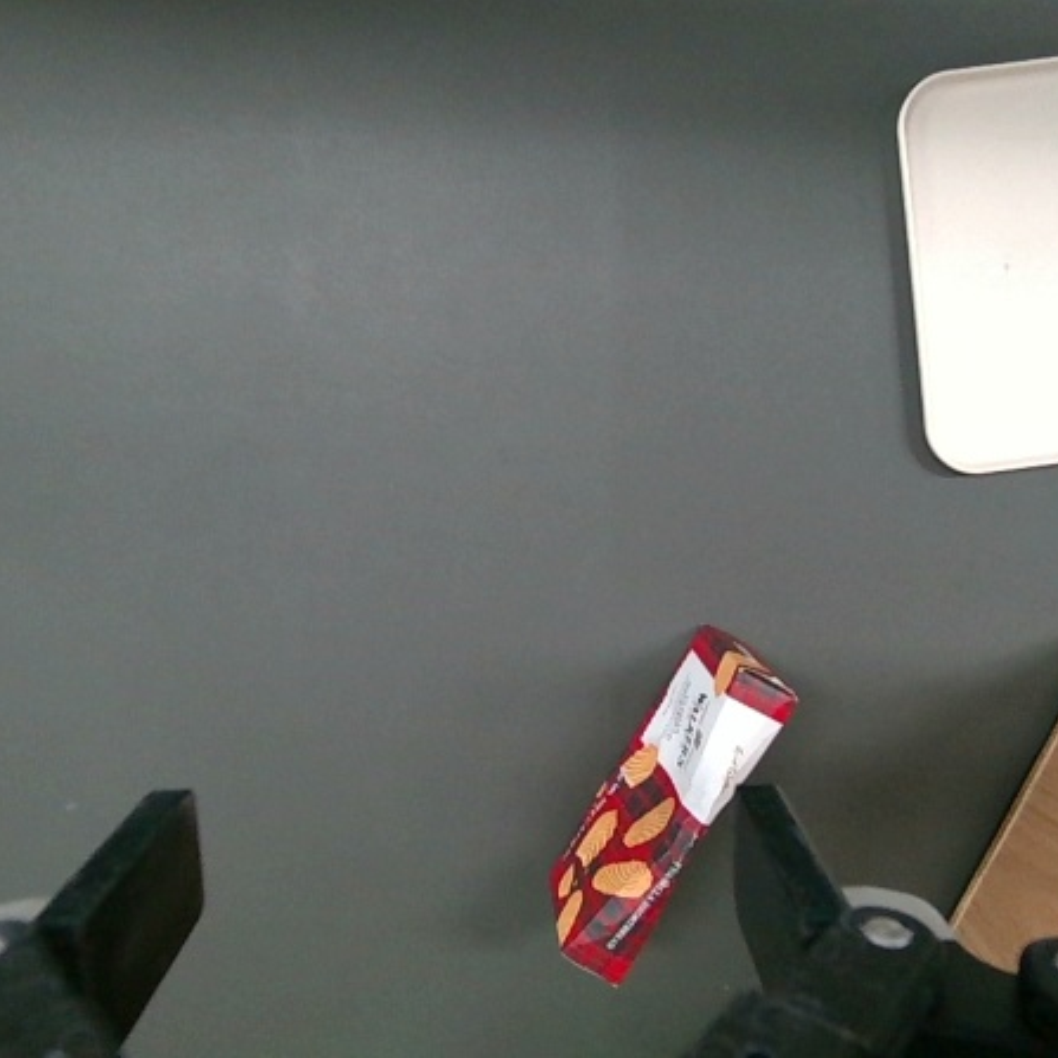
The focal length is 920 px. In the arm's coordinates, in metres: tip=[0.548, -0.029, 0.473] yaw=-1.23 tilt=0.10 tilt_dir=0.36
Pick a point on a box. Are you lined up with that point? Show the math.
Box: at (671, 805)
Where the gripper would land: (508, 535)
Gap right in the picture ≈ 0.100 m
Gap up in the picture ≈ -0.162 m
Picture right, in the arm's axes = (cos(yaw), sin(yaw)) = (cos(-1.23), sin(-1.23)) = (0.334, -0.942)
Picture up, in the arm's axes = (-sin(yaw), cos(yaw)) = (0.942, 0.334)
Move = gap right × picture right + gap up × picture up = 0.100 × (0.334, -0.942) + (-0.162) × (0.942, 0.334) = (-0.119, -0.148) m
Target = tip + move = (0.548, -0.029) + (-0.119, -0.148) = (0.429, -0.177) m
Length of the move = √((-0.119)² + (-0.148)²) = 0.190 m
Lined up (within 0.02 m)? 0.190 ≥ 0.02, so no
